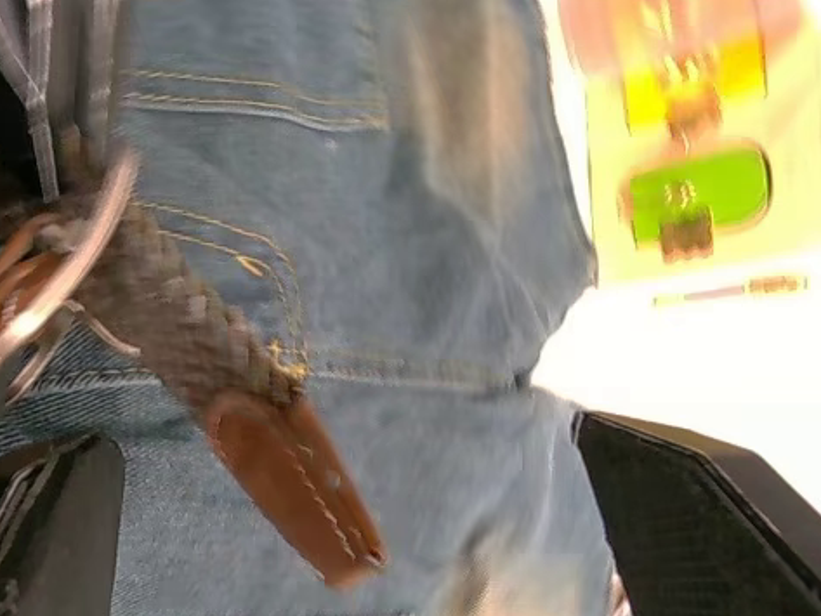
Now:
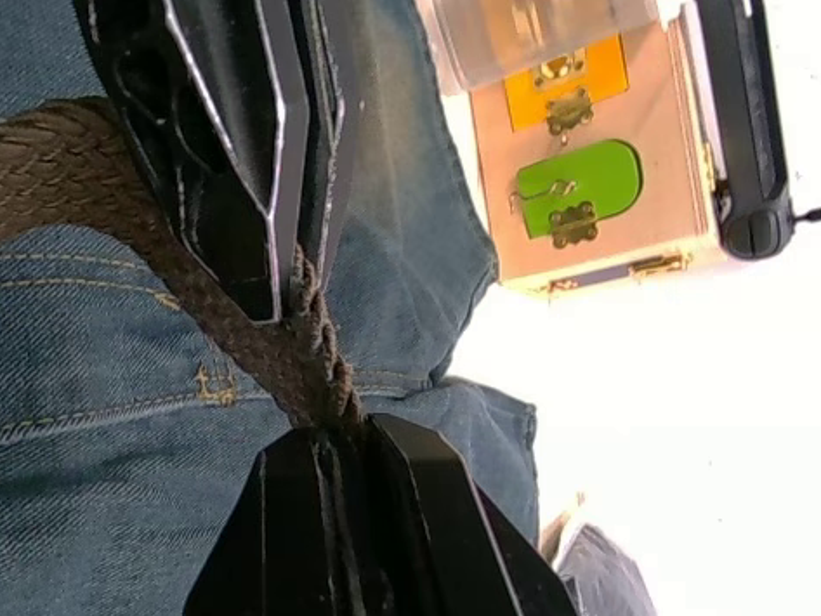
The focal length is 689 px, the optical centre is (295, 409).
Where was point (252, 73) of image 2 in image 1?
moved
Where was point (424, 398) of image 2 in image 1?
[507, 400]
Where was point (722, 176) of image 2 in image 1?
out of view
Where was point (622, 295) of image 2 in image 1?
[732, 318]
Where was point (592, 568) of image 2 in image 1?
hidden
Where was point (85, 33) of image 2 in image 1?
moved
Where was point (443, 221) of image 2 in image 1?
[544, 219]
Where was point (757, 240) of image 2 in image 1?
out of view
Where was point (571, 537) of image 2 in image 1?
hidden
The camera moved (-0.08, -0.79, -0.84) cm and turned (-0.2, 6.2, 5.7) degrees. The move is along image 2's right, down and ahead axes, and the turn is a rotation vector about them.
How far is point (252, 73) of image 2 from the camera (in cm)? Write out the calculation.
Match in image 1: it moved, so can't triangulate
Estimated depth ≈ 7.3 cm
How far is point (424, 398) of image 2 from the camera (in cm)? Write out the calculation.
Match in image 1: (507, 400)
Lens distortion: small
With the camera's turn undone = (507, 400) rotated by (0.2, -6.2, -5.7) degrees = (426, 381)
Shift in y = 381 - 398 = -17 px
Pixels from centre = 381 - 409 = -28 px
Depth = (focal length * move down - pixels from centre * move ahead) / shift = (689 * (-0.79) - (-28) * (-0.84)) / (-17) = (-544.31 - 23.52) / (-17) = -567.83 / (-17) = 33.4 cm
